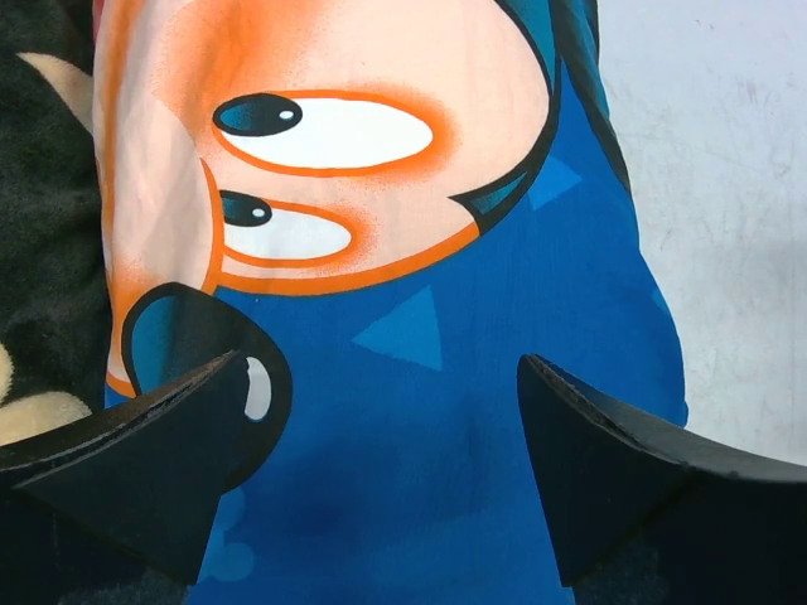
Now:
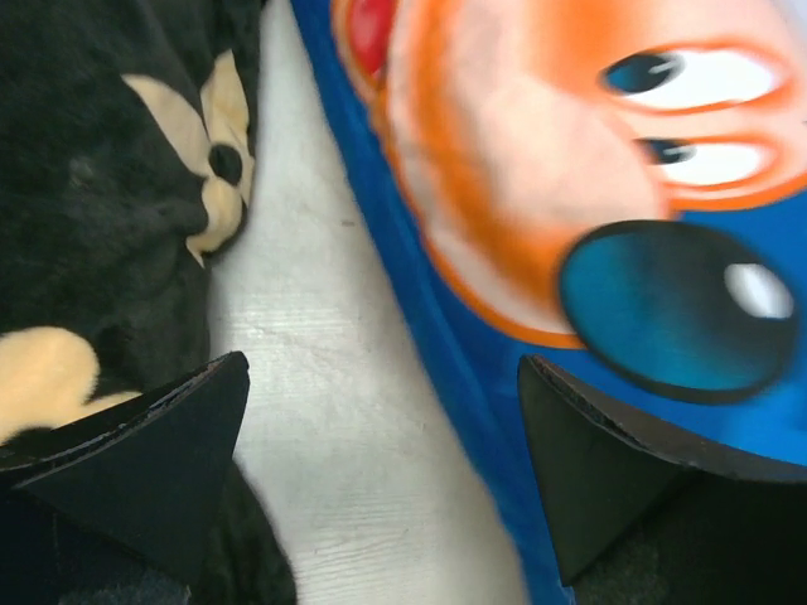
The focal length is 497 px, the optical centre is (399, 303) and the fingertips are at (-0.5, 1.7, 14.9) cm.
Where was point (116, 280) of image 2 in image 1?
[28, 272]
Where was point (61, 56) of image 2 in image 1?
out of view
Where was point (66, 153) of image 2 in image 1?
out of view
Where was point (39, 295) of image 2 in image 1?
out of view
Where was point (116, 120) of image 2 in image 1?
[15, 99]
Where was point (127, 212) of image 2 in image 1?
[37, 198]
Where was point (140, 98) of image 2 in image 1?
[43, 78]
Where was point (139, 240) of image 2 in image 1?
[53, 227]
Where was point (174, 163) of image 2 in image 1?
[88, 148]
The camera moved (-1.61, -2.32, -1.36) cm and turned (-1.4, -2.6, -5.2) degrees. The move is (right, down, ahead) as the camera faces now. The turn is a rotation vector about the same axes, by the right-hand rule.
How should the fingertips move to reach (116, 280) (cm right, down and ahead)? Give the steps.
Match in image 1: (28, 272)
Lens distortion: small
Corrected for the turn = (28, 272) rotated by (1.4, 2.6, 5.2) degrees = (66, 229)
Parallax in y = 229 - 280 = -51 px
Pixels from centre = 229 - 303 = -74 px
Depth = (focal length × move down - pixels from centre × move ahead) / parallax = (497 × (-2.32) - (-74) × (-1.36)) / (-51) = (-1153.04 - 100.64) / (-51) = -1253.68 / (-51) = 24.6 cm
Right of the camera ≈ -14.2 cm
Down from the camera ≈ -1.1 cm
Offset = (right, down, depth) - fingertips = (-14.2, -1.1, 24.6) - (-0.5, 1.7, 14.9) = (-13.7, -2.8, 9.7) cm
Between the fingers? no
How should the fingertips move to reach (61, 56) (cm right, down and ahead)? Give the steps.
Match in image 1: out of view, so can't triangulate
Depth ≈ 23.3 cm
Right of the camera ≈ -16.1 cm
Down from the camera ≈ -11.7 cm
Offset = (right, down, depth) - fingertips = (-16.1, -11.7, 23.3) - (-0.5, 1.7, 14.9) = (-15.6, -13.4, 8.4) cm
Between the fingers? no
